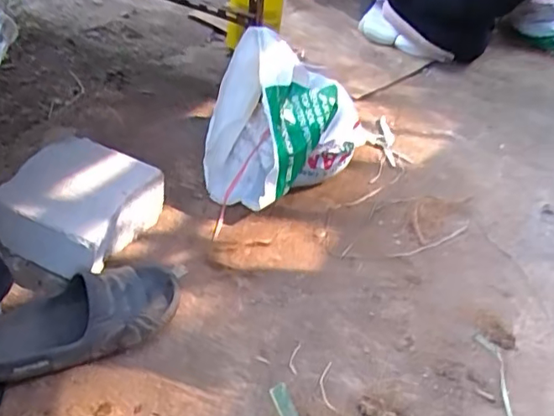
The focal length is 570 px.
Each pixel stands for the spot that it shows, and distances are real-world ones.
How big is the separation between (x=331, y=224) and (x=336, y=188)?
11.0cm

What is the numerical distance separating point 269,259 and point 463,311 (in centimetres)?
31.6

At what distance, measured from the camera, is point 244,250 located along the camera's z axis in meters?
0.93

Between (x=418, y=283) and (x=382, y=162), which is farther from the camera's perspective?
(x=382, y=162)

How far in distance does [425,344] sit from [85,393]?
47.1 centimetres

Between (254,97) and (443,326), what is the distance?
48.4 cm

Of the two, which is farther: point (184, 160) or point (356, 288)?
point (184, 160)

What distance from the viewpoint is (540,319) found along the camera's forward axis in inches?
34.96

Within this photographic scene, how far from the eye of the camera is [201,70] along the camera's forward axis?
1317 mm

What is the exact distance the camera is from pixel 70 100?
1.18 metres

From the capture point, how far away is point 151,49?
4.645 feet

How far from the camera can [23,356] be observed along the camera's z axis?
0.69 meters

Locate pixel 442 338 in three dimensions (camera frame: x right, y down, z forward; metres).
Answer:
(0.244, 0.192, 0.834)

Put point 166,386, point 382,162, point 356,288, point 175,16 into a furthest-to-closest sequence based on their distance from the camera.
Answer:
point 175,16 → point 382,162 → point 356,288 → point 166,386

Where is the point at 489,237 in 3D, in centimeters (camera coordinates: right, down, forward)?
(38.4, 5.4, 102.2)

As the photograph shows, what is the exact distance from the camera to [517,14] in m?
1.62

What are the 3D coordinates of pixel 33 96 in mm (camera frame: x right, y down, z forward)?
(-512, -234, 1192)

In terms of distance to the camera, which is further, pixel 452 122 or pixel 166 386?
pixel 452 122

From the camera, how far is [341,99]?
101.4 cm

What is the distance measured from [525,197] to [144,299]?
760 mm

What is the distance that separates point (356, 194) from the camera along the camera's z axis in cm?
109.3

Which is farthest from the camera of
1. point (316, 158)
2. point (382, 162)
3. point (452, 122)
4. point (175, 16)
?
point (175, 16)

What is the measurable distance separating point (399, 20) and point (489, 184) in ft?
1.86
